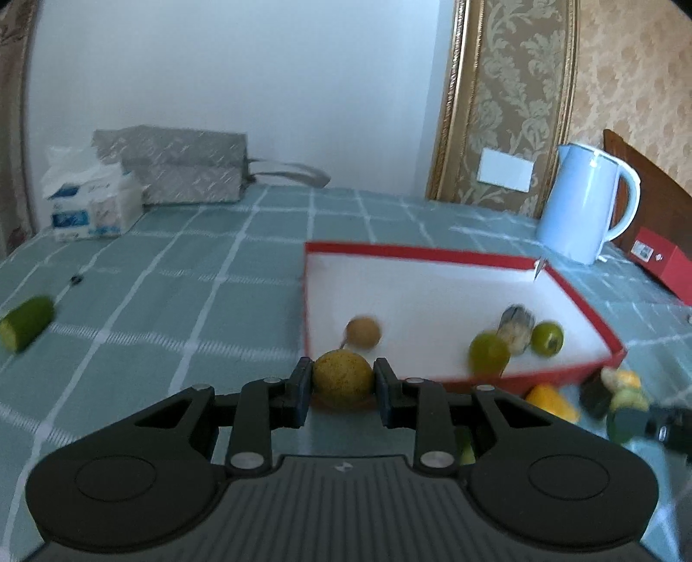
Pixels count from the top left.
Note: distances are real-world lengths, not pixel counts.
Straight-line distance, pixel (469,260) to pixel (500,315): 82 mm.
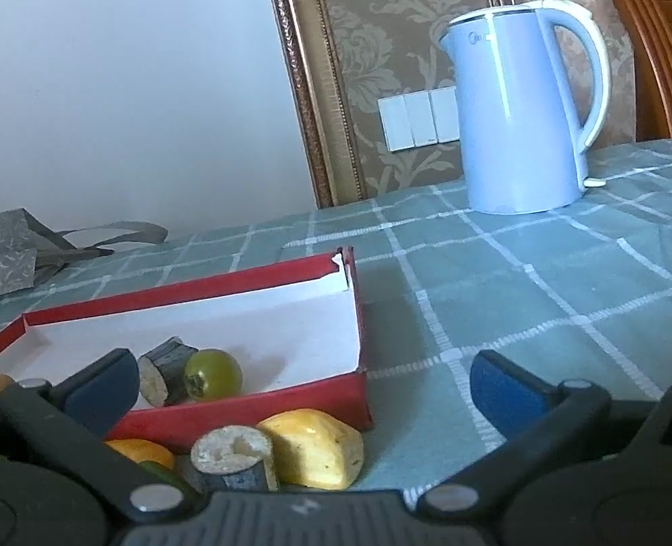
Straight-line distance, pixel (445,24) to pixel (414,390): 694 mm.
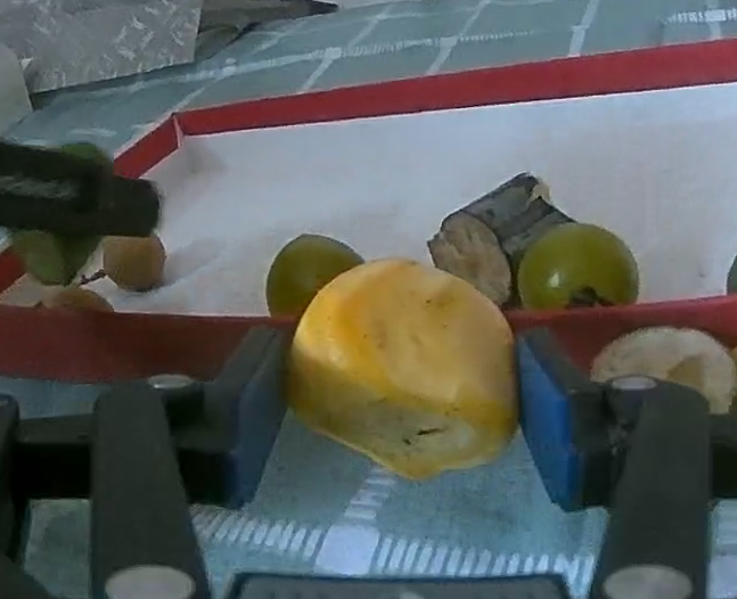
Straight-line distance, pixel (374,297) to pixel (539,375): 31 mm.
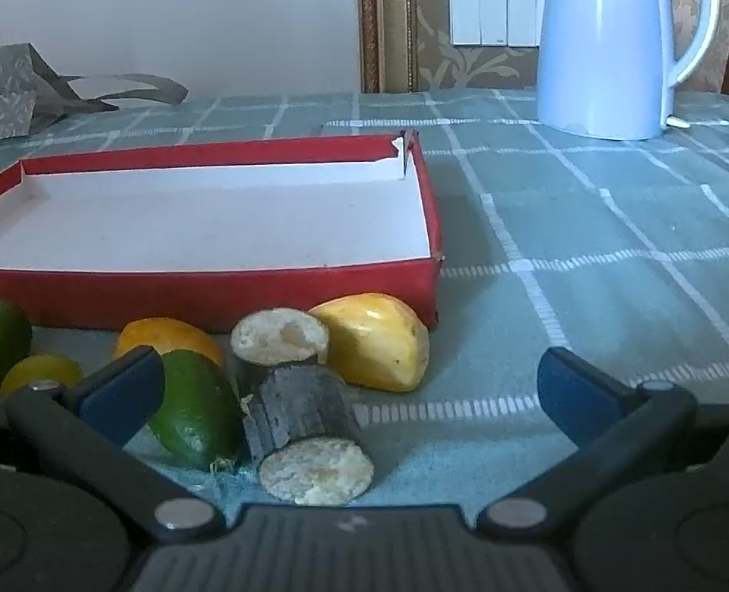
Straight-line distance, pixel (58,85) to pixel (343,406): 684 mm.
